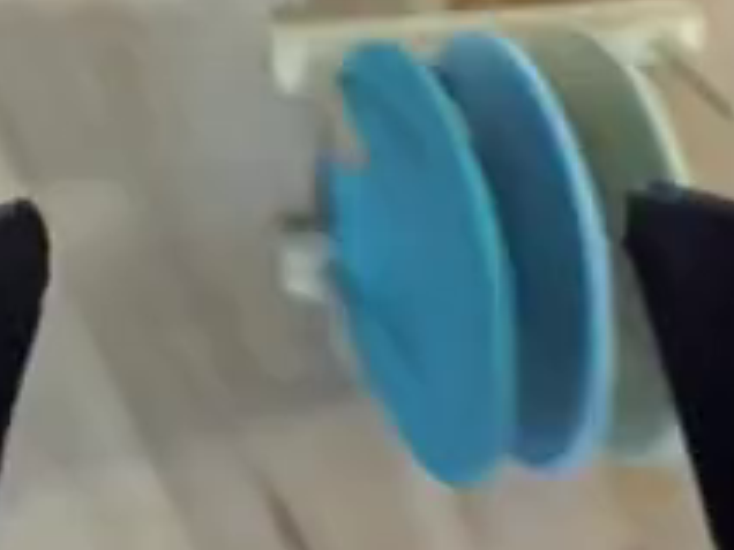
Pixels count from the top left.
Query: Range to the teal plate at x=417, y=261 in cm? Roughly is fine. Leave out the unit.
Result: 32
Query: Compute the norm of the vector from the icy-blue plate at x=534, y=247 to the teal plate at x=417, y=261. Use cm. Roughly is fine. Leave out the unit.
Result: 4
Query: Give the depth of the icy-blue plate at x=534, y=247 relative to the camera. Use cm. Roughly is fine. Leave out the unit.
Result: 29
Query: i need the depth for the spot at x=458, y=74
Use cm. Roughly is fine. Leave out the unit.
Result: 31
Query: Is the spot at x=154, y=506 farther from the camera than the spot at x=358, y=12?
Result: Yes.
